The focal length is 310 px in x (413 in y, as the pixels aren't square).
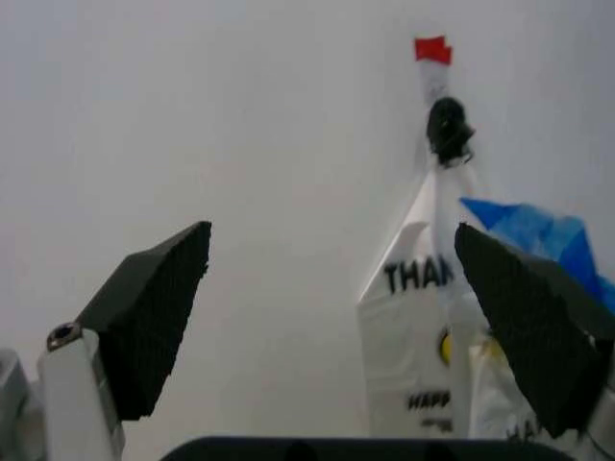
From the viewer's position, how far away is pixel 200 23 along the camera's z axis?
1.374 feet

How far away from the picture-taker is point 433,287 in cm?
43.4

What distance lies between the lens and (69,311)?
406 millimetres

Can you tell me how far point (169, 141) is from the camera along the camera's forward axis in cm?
41.8

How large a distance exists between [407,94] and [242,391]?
15.84 inches

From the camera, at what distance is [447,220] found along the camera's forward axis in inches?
17.57

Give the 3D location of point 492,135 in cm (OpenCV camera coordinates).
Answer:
(28.8, -11.3, 47.6)

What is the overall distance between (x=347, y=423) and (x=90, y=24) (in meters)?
0.544

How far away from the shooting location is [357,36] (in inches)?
17.57

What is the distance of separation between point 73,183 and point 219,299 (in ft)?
0.729

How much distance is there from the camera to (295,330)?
1.462ft

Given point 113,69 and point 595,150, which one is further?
point 595,150

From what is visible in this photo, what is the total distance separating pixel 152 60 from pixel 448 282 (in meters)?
0.465

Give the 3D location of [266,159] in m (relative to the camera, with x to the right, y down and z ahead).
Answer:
(-0.055, -0.077, 0.434)

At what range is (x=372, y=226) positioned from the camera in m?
0.455

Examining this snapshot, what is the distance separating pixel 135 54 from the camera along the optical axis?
40.9cm

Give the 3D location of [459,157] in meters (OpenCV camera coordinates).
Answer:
(0.221, -0.081, 0.444)

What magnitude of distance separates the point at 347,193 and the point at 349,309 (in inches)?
5.00

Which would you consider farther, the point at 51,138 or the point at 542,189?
the point at 542,189

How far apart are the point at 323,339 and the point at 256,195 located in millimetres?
183
